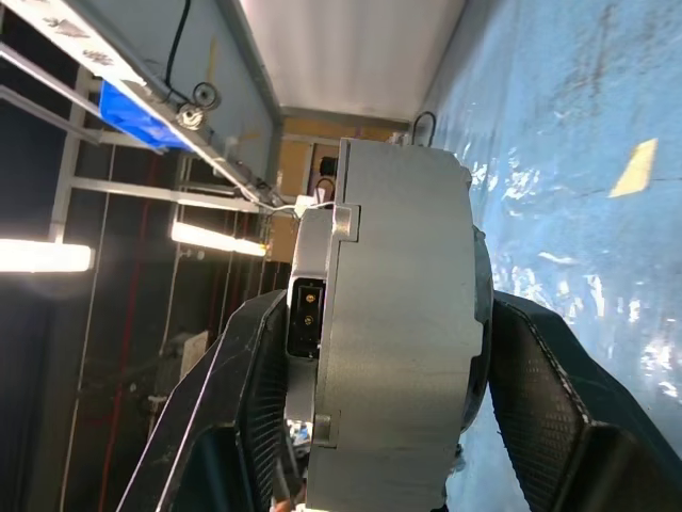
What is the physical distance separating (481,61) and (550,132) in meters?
0.318

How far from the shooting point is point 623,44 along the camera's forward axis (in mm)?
229

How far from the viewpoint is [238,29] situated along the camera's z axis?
2.466 ft

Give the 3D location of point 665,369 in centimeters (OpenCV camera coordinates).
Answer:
(12.9, 4.4, 16.3)

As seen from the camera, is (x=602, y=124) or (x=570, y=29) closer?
(x=602, y=124)

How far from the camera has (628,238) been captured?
198 millimetres

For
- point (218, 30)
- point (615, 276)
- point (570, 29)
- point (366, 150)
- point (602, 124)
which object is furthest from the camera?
point (218, 30)

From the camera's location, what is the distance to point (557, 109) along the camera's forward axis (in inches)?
11.84

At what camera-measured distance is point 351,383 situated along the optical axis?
0.074m

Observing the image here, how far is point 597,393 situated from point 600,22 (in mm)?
287

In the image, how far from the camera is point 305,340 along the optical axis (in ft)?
0.285

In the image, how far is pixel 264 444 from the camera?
7.4 centimetres

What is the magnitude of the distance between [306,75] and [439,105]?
33.7cm

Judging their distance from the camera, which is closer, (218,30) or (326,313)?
(326,313)

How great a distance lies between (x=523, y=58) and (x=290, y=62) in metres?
0.675

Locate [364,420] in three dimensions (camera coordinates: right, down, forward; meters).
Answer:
(0.005, 0.029, 0.075)

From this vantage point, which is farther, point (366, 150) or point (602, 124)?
point (602, 124)

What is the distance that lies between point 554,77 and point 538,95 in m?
0.026

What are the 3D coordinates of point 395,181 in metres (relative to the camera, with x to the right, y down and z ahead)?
(0.013, -0.016, 0.089)

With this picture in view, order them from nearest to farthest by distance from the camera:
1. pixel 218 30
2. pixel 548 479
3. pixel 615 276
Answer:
pixel 548 479 < pixel 615 276 < pixel 218 30

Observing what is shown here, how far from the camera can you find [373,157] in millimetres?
94

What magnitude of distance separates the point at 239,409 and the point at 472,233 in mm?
52

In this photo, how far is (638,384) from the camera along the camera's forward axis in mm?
175
